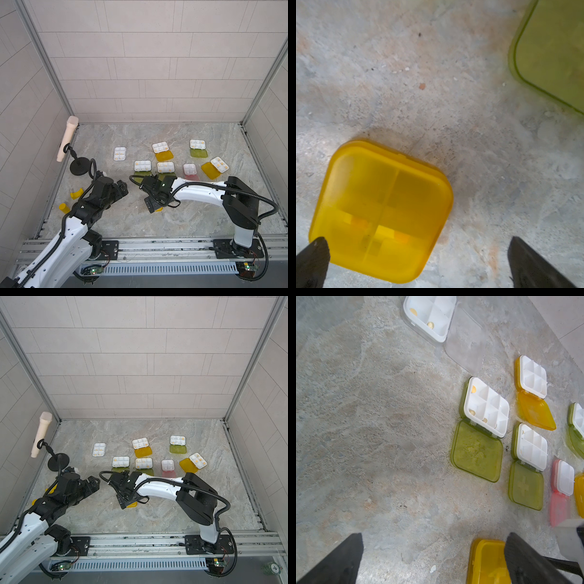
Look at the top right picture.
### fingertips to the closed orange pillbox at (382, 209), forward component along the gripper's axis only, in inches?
0.5 inches.

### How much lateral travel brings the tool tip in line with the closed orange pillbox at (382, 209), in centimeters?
Left: 1.9 centimeters.

